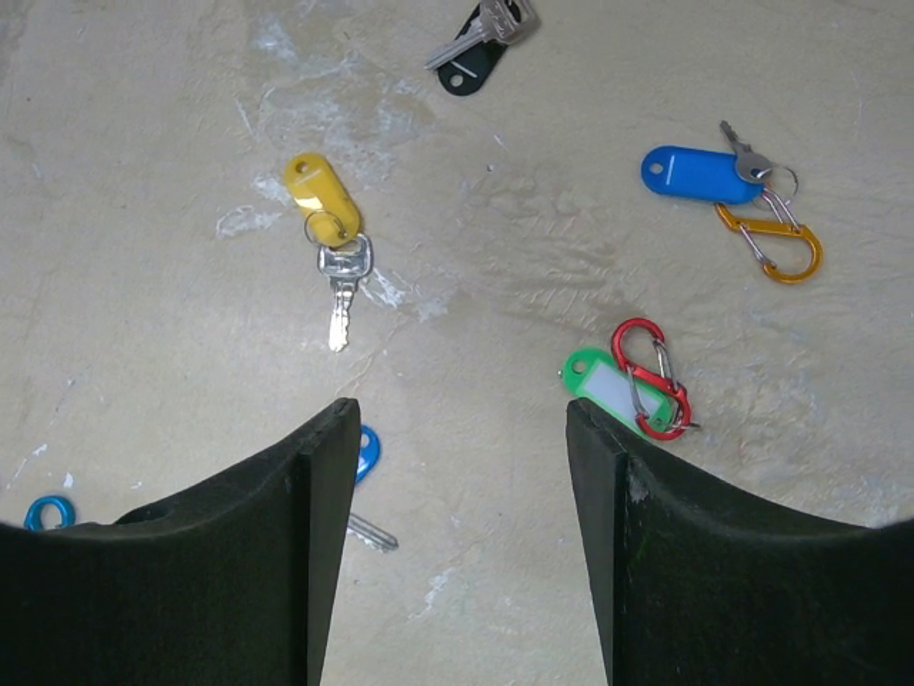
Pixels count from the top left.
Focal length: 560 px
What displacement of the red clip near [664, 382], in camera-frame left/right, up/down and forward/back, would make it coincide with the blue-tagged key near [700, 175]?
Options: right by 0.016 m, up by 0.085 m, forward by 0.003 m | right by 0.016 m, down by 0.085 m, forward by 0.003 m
right by 0.016 m, up by 0.085 m, forward by 0.003 m
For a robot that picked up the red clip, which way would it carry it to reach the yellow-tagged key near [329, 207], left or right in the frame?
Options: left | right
left
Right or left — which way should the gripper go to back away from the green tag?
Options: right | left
left
